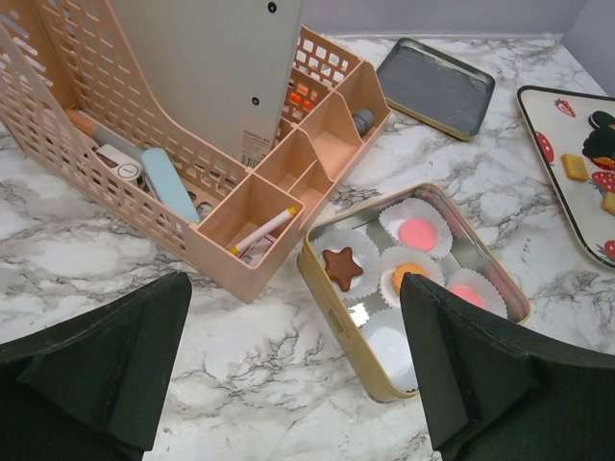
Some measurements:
[request] Keeping the brown star where it is, which way must the gold tin at (471,254) be moved to reach it, right or left?
[reply] Left.
[request] Would a straight-line move of 80cm from the gripper's fingertips be too short to reach the pink round cookie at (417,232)? Return a boolean.
[reply] False
[request] Does a forward move of 20cm take the gripper's fingertips past the brown star? Return a boolean.
[reply] True
[request] If the gripper moves 30cm straight forward, do its fingertips overshoot the position level with the gold tin at (471,254)? Return a boolean.
[reply] True
